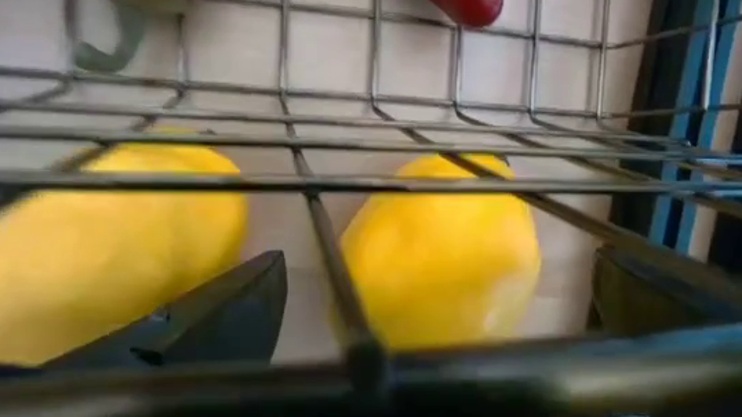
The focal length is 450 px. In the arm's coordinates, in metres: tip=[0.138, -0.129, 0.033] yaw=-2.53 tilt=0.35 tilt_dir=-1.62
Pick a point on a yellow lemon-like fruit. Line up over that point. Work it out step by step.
Yellow lemon-like fruit: pixel (442, 253)
Going straight down, the gripper lands at: (434, 269)
Error right in the picture: about 0.003 m
Error up in the picture: about 0.004 m
Picture right, in the arm's axes = (cos(yaw), sin(yaw)) = (cos(-2.53), sin(-2.53)) = (-0.819, -0.574)
Picture up, in the arm's axes = (-sin(yaw), cos(yaw)) = (0.574, -0.819)
Move = error right * picture right + error up * picture up = 0.003 * (-0.819, -0.574) + 0.004 * (0.574, -0.819) = (0.000, -0.005) m
Target = tip + move = (0.138, -0.129) + (0.000, -0.005) = (0.138, -0.134) m
Distance to move = sqrt(0.000^2 + (-0.005)^2) = 0.005 m
Already lined up (within 0.02 m)? 0.005 < 0.02, so yes
